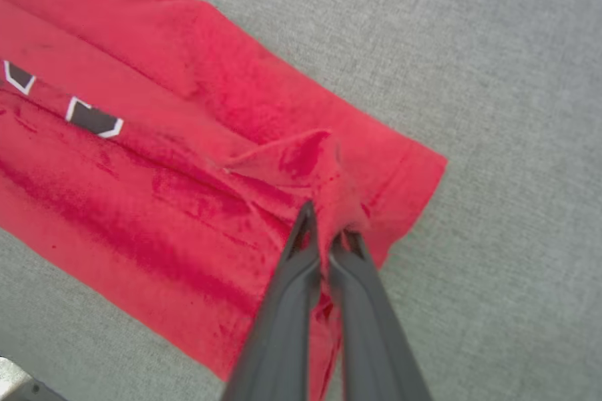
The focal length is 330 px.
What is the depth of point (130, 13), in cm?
16.2
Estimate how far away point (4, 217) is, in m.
0.16
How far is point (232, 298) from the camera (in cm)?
14.6
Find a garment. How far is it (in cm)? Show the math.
Location: (151, 199)
Edges: (44, 256), (209, 5)
Span in the image = sqrt((209 - 44)^2 + (256 - 5)^2) = 300 px
Real span ≈ 14.7 cm
Distance from the camera = focal length * real span / span in the image = 330 * 14.7 / 300 = 16.2 cm
